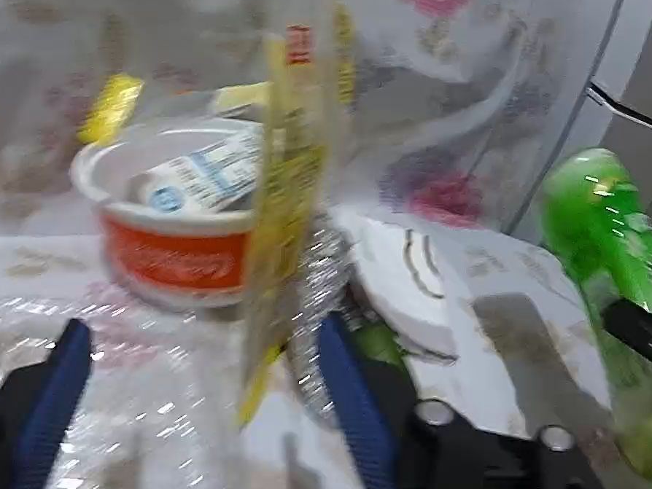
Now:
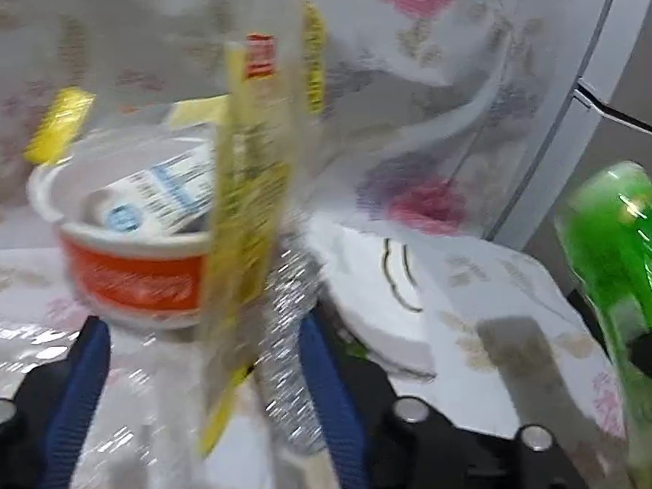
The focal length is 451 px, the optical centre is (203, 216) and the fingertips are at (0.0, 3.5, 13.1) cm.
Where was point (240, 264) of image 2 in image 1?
[280, 240]
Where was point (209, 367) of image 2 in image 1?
[248, 342]
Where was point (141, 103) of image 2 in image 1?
[177, 95]
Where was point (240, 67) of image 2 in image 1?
[280, 56]
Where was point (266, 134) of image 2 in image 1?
[303, 118]
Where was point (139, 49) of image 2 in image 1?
[176, 45]
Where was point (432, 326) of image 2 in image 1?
[453, 312]
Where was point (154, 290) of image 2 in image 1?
[195, 267]
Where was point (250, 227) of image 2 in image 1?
[289, 204]
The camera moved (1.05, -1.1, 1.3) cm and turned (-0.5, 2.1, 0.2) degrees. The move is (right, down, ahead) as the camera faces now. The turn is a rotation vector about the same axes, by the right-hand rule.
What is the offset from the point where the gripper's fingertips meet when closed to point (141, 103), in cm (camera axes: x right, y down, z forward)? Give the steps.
Same point in image 1: (177, 95)
Lens distortion: small
Corrected for the turn = (177, 95) rotated by (0.5, -2.1, -0.2) degrees = (160, 91)
Parallax in x = 160 − 141 = 19 px
Pixels from centre = 160 − 203 = -43 px
Depth = (focal length × move right − pixels from centre × move ahead) ÷ parallax = (451 × 1.05 − (-43) × 1.3) ÷ 19 = (473.55 − (-55.9)) ÷ 19 = 529.45 ÷ 19 = 27.9 cm
Right of the camera ≈ -3.9 cm
Down from the camera ≈ -7.3 cm
Offset = (right, down, depth) − fingertips = (-3.9, -7.3, 27.9) − (0.0, 3.5, 13.1) = (-3.9, -10.8, 14.8) cm
Between the fingers? no
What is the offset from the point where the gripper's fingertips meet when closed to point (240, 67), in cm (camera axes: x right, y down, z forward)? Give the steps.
Same point in image 1: (280, 56)
Lens distortion: too large to triangulate
Estimated depth ≈ 14.1 cm
Right of the camera ≈ 1.2 cm
Down from the camera ≈ -4.9 cm
Offset = (right, down, depth) − fingertips = (1.2, -4.9, 14.1) − (0.0, 3.5, 13.1) = (1.2, -8.4, 1.0) cm
Between the fingers? no
